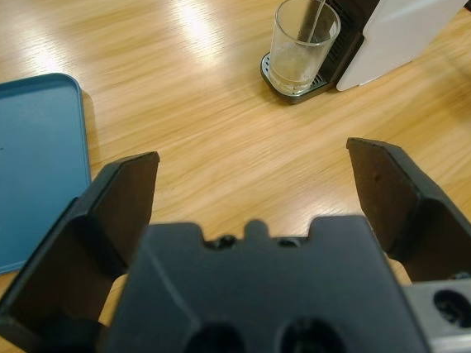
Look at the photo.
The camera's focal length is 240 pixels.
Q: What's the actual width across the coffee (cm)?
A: 5.5
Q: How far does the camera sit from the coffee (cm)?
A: 28.3
